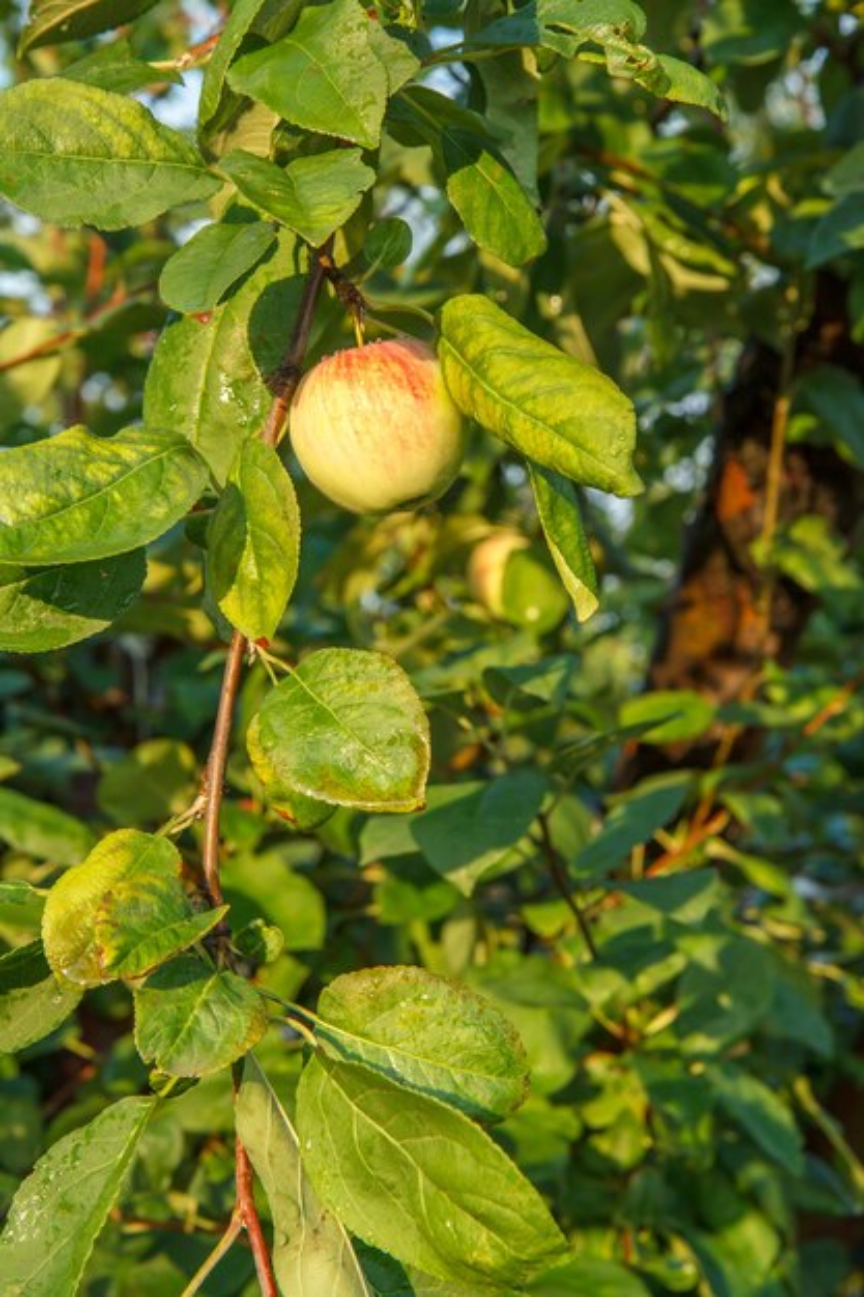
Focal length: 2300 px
The physical length of the green leaf at (421, 1179) comes to roughly 0.090 m.
To fit around the twig at (218, 775), the fingers should spread 0.006 m.
As far as I can tell, the twig at (218, 775) is 0.718 m from the camera.
The width across the unripe green apple at (378, 427) works out to 0.057 m.
The breadth of the green leaf at (421, 1179) is about 0.047 m.
Measured from the camera, the green leaf at (421, 1179) is 0.683 m away.
